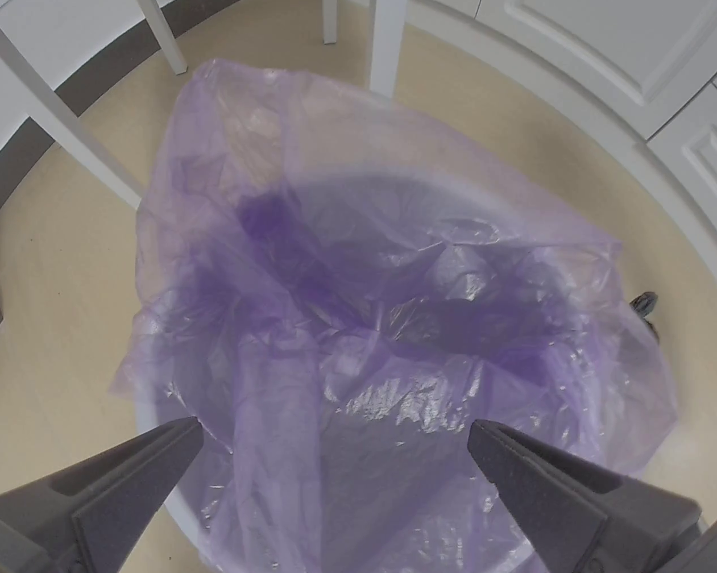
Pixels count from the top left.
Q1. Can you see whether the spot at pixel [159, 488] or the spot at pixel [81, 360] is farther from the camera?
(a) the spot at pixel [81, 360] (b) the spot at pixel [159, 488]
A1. a

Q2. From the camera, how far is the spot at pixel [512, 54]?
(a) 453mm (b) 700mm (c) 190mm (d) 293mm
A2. a

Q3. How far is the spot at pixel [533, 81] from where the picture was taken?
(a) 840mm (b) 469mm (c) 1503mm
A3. b

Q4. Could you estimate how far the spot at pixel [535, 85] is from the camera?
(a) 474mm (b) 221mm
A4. a

